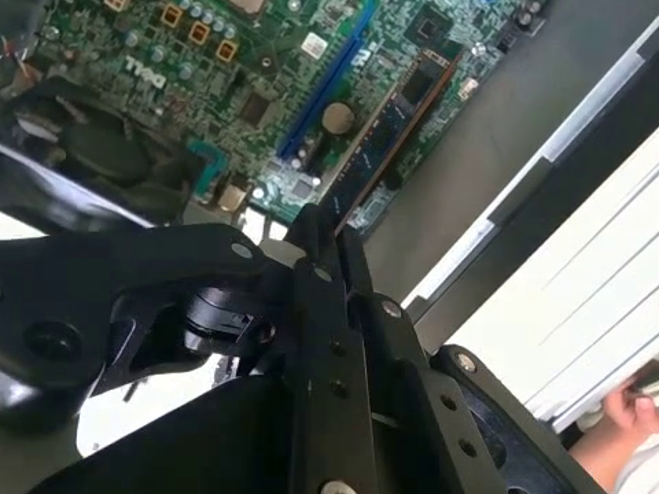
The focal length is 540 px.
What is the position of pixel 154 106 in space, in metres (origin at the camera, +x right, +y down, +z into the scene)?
(-0.113, -0.091, 0.347)

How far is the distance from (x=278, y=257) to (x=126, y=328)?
0.044 metres

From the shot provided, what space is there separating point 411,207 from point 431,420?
28.1 centimetres

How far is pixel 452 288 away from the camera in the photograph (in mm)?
235

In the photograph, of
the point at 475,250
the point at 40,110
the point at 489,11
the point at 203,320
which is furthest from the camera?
the point at 489,11

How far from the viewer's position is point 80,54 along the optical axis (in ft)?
1.084

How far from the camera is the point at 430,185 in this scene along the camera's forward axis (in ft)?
1.139

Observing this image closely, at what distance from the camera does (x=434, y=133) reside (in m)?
0.361

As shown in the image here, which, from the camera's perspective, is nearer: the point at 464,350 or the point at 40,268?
the point at 40,268

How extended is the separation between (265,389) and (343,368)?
1.3 centimetres

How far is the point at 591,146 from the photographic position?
0.673ft

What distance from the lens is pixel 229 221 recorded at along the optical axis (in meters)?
0.351

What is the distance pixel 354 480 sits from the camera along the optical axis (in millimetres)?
67

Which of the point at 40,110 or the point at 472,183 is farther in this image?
the point at 472,183

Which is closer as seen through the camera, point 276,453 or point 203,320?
point 276,453

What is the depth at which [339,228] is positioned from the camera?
15.1cm

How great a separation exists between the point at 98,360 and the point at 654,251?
1.498 ft

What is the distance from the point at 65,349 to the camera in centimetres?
6.9

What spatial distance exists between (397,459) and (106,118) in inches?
10.36

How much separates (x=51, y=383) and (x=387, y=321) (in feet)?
0.231

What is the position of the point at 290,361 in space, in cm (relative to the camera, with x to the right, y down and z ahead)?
(-0.7, 1.9, 9.0)

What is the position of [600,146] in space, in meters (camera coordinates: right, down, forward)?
(0.100, -0.037, 0.205)

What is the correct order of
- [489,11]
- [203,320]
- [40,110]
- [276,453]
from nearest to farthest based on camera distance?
[276,453] → [203,320] → [40,110] → [489,11]
